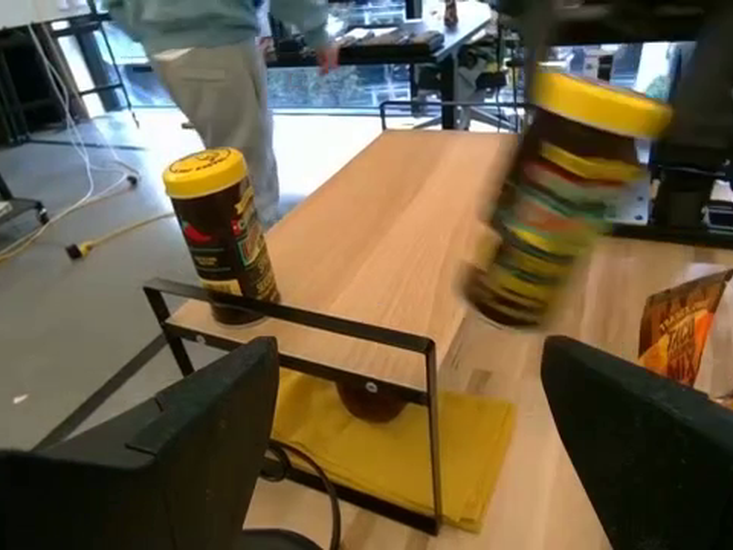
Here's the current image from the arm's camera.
> So how far away from us is the yellow-lidded spice jar at pixel <552, 199> in this picture? [millimetres] Roughly is fine. Spell it out.
one hundred ninety-two millimetres
> Between the yellow cloth at pixel <384, 443> and point <716, 48>, what's closest to the camera?
point <716, 48>
> For this image, determine the depth of point <411, 225>. [millimetres] Roughly is fine. Spell it out.
four hundred twenty-four millimetres
> What's the z-distance of point <182, 460> from the camera? [millimetres] Roughly is fine. Spell it out.
sixty-three millimetres
